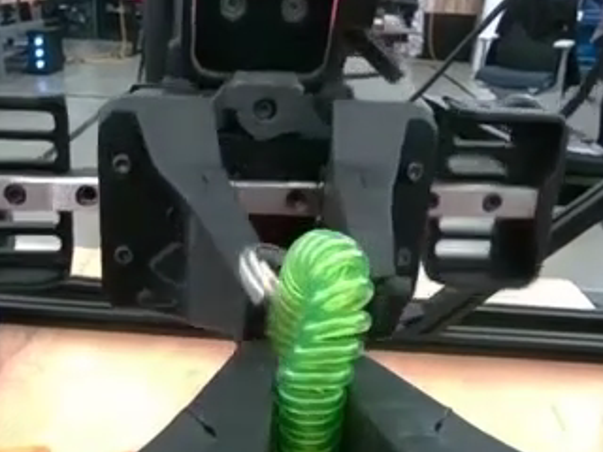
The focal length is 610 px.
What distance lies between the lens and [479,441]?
0.068 meters

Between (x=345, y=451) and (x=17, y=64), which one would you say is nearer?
(x=345, y=451)

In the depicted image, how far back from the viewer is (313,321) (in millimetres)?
87

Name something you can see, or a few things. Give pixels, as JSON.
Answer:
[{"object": "green coiled ring", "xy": [311, 355]}]

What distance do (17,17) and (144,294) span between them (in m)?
6.205

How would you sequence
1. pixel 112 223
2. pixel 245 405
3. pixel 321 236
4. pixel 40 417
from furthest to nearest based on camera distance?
pixel 40 417 > pixel 112 223 > pixel 321 236 > pixel 245 405

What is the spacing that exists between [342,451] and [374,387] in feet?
0.036

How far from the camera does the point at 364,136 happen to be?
16.3cm

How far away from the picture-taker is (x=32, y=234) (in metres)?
0.181

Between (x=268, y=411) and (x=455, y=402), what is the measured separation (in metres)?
0.478

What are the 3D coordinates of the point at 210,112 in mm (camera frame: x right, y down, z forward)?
(-24, -30, 159)

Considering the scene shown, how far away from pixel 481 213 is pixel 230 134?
82 millimetres

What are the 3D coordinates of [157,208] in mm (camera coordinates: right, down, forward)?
(-39, -5, 162)

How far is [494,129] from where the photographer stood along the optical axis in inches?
7.96

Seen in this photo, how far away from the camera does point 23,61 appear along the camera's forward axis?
5474mm

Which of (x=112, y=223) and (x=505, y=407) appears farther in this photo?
(x=505, y=407)

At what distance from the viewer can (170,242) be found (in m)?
0.165

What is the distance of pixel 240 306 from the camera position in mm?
117
